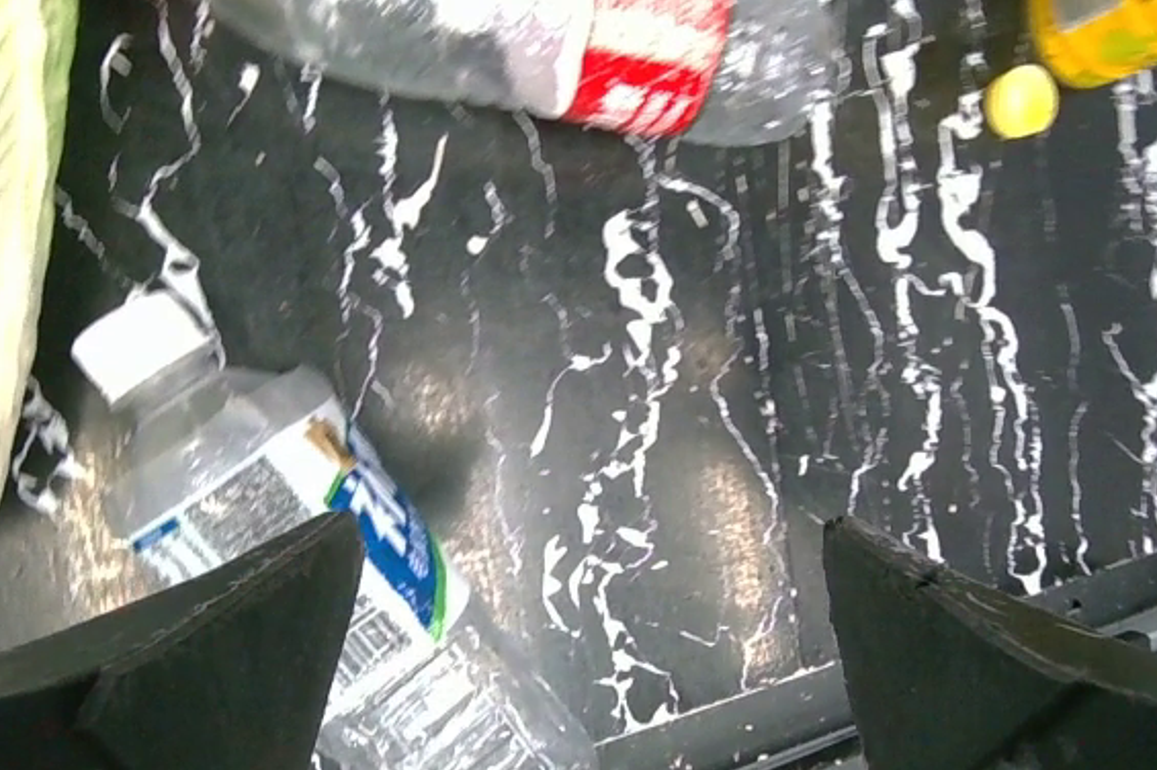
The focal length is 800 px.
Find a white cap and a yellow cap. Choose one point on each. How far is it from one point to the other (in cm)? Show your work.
White cap: pixel (150, 334), depth ≈ 21.1 cm
Yellow cap: pixel (1018, 99), depth ≈ 36.4 cm
Offset in the image plane ≈ 33.8 cm
Depth offset = 36.4 - 21.1 = 15.3 cm
Distance = √(offset in the image plane² + depth offset²) = √(33.8² + 15.3²) = 37.1 cm
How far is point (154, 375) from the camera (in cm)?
21.1
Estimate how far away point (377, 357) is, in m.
0.277
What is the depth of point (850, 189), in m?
0.345
